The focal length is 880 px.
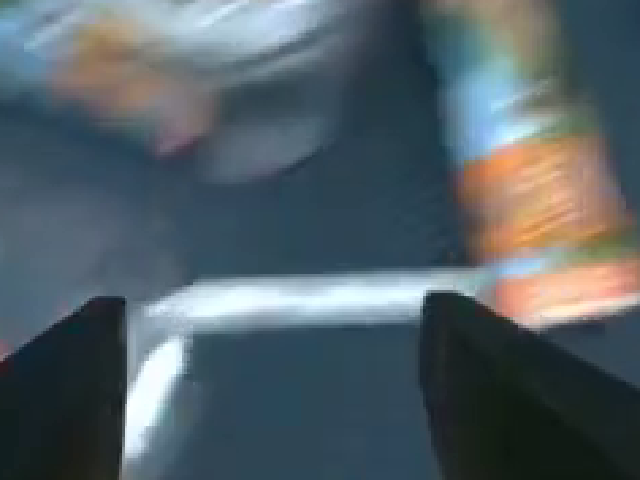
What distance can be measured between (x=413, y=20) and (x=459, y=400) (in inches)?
8.54

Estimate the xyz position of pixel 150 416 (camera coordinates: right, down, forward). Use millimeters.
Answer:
(-51, 52, 261)

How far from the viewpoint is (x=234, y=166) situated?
11.03 inches

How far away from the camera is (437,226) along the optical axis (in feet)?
0.91

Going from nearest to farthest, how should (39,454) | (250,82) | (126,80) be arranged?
1. (39,454)
2. (126,80)
3. (250,82)

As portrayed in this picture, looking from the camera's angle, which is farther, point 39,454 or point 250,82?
point 250,82

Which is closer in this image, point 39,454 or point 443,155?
point 39,454

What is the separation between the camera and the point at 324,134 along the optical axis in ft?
0.93

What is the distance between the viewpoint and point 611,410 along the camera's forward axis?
0.08 metres

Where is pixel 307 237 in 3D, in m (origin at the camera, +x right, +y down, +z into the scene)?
(-0.005, -0.001, 0.275)

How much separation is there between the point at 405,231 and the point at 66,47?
0.390 ft

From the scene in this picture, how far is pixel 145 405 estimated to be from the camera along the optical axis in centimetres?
26.2

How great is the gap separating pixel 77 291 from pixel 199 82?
0.07m

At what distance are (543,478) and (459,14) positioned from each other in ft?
0.70

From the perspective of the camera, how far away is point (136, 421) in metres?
0.26

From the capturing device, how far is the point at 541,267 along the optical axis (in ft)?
0.85

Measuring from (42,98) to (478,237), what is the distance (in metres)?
0.14

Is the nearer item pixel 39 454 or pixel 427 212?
pixel 39 454

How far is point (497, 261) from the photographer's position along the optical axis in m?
0.26

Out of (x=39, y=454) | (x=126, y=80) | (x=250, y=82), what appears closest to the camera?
(x=39, y=454)

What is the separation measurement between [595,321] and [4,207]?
0.18m

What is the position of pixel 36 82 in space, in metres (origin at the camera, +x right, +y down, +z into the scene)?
(-0.090, -0.050, 0.268)

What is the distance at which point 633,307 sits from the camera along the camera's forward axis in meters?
0.27
